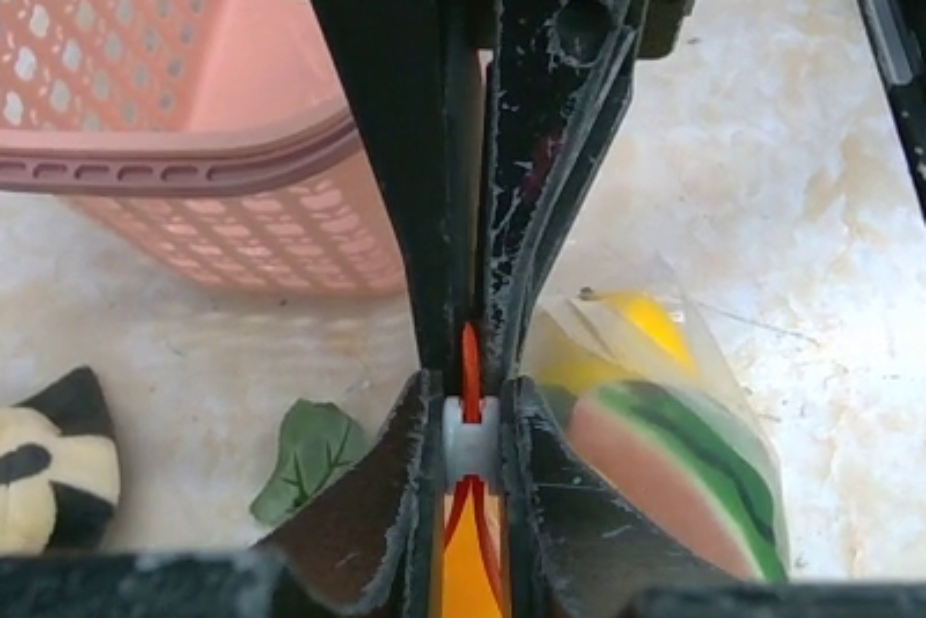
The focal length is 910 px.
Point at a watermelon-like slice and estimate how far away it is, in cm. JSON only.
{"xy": [649, 436], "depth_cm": 25.8}
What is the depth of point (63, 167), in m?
0.285
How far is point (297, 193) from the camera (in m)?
0.315
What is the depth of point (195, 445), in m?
0.424
